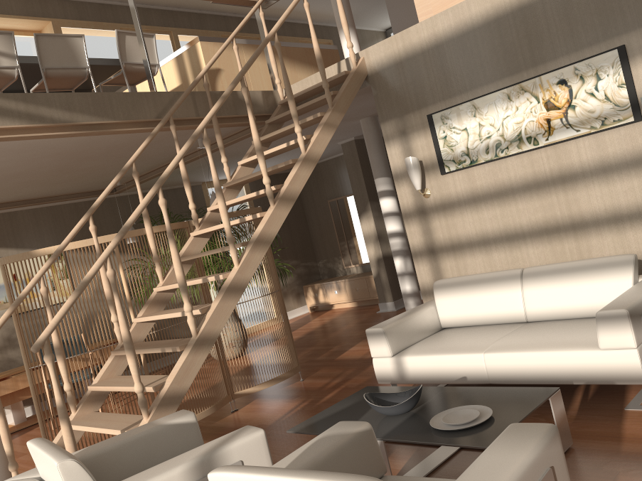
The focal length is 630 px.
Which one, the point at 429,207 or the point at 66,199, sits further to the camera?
the point at 66,199

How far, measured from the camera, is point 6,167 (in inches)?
218

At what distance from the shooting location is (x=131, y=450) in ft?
9.84

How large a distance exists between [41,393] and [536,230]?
12.0 feet

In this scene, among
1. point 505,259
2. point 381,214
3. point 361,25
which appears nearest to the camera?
point 505,259

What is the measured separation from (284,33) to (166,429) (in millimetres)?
9325

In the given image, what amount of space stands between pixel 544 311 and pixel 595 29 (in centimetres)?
185

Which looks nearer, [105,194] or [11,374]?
[105,194]

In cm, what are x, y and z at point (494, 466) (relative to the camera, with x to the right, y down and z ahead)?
(48, 62, 173)

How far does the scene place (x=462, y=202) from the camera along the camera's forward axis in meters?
4.89

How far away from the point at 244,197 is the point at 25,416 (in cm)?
416

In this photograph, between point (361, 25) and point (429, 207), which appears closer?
point (429, 207)

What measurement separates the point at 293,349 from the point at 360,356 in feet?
2.61

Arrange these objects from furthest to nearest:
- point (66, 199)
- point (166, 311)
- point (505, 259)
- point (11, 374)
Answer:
point (66, 199) > point (11, 374) > point (505, 259) > point (166, 311)

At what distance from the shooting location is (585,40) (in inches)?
159

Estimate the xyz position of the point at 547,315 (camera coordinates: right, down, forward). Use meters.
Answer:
(1.46, 0.48, 4.04)

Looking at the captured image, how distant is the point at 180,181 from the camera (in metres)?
8.75

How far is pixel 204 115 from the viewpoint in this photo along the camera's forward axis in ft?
17.6

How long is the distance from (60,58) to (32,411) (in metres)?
4.13

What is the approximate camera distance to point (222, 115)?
551 centimetres

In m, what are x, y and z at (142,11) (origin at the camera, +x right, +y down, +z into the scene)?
(-2.60, -3.34, 9.21)

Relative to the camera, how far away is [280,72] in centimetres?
752

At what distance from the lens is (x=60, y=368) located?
412cm
